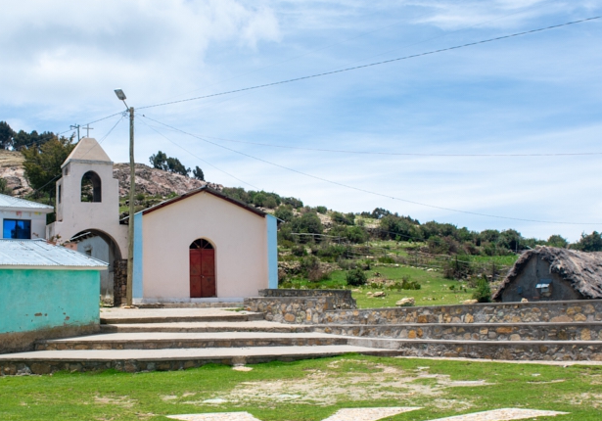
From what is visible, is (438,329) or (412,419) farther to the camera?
(438,329)

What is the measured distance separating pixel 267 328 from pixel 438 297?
14.6 m

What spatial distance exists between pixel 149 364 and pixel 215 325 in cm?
435

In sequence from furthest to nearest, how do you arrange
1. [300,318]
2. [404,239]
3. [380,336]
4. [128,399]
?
1. [404,239]
2. [300,318]
3. [380,336]
4. [128,399]

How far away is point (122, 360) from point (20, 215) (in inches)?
829

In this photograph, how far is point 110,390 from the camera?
11588mm

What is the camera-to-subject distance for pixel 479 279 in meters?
35.5

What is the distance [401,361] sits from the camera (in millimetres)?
13713

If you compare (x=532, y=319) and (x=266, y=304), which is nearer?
(x=532, y=319)

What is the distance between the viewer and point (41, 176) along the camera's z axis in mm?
62893

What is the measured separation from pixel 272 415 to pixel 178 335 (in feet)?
28.4

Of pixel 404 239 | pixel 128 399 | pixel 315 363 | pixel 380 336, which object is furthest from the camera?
pixel 404 239

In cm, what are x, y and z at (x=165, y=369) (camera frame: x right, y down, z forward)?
(-270, 318, 1410)

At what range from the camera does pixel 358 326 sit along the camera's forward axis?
16947mm

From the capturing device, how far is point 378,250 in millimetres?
56082

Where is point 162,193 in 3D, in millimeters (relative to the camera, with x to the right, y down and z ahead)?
(-15038, -1836, 76645)

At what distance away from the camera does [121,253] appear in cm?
2821

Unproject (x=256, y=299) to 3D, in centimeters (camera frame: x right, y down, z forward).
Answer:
(-139, 279, 2245)

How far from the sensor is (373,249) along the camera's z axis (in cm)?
5643

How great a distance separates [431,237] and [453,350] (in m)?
52.3

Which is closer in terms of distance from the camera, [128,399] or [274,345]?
[128,399]

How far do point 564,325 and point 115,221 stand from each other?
64.5 ft

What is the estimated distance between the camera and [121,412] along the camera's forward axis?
371 inches
